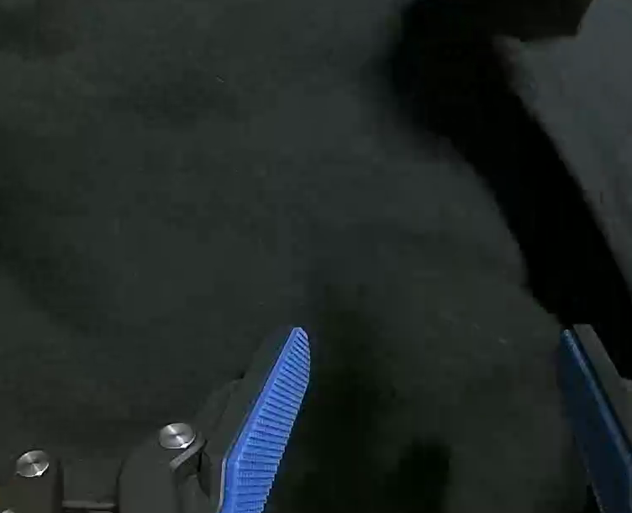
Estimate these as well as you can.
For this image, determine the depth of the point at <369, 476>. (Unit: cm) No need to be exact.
approximately 14 centimetres
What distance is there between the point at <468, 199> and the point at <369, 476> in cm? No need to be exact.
approximately 10 centimetres
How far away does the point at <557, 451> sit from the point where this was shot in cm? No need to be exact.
approximately 15 centimetres
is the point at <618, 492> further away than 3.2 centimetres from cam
yes
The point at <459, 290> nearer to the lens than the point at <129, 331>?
no
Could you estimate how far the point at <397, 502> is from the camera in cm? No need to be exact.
approximately 14 centimetres
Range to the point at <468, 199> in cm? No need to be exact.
approximately 18 centimetres
